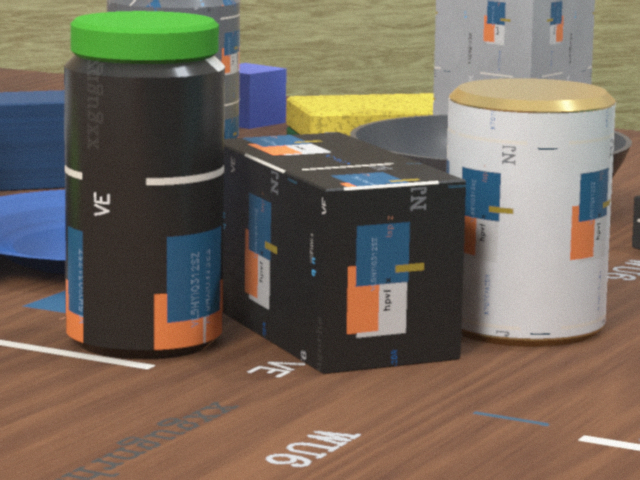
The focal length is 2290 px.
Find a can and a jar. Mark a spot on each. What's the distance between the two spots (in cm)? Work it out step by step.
Can: pixel (533, 208), depth ≈ 99.7 cm
Jar: pixel (144, 184), depth ≈ 95.9 cm
Offset across the image ≈ 16.6 cm
Depth offset = 99.7 - 95.9 = 3.8 cm
Straight-line distance = √(offset across the image² + depth offset²) = √(16.6² + 3.8²) = 17.0 cm
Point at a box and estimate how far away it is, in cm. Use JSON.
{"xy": [343, 251], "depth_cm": 95.5}
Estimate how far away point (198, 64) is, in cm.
96.4
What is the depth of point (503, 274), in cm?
100.5
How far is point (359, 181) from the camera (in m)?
0.964
